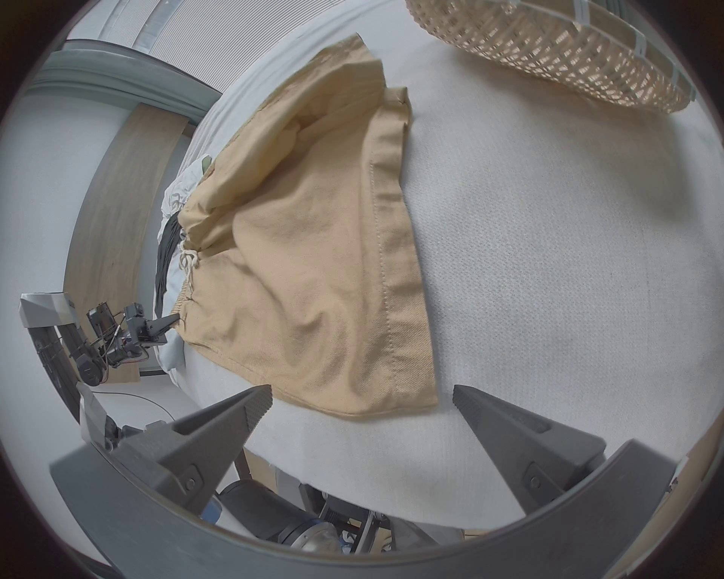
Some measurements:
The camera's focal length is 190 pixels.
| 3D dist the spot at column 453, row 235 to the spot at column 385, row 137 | 3.3 in |
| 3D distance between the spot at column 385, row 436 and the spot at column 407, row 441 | 0.6 in |
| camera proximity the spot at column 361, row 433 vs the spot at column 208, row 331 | The spot at column 361, row 433 |
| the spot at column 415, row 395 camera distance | 3.8 in |
